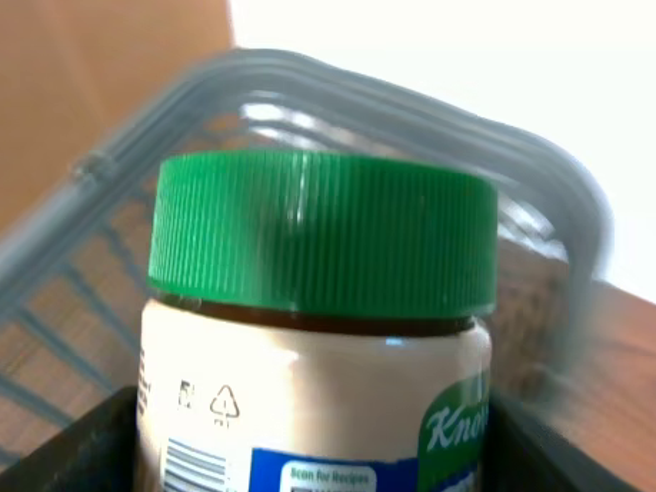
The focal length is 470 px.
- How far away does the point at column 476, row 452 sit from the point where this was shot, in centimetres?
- 7.8 cm.
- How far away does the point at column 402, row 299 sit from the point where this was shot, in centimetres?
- 6.6 cm.
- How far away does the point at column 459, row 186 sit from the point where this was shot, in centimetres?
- 7.1 cm.
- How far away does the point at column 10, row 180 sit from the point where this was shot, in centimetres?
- 42.6 cm.
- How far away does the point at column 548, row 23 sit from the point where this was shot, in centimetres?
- 38.4 cm.
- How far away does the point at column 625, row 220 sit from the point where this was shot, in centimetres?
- 49.3 cm.
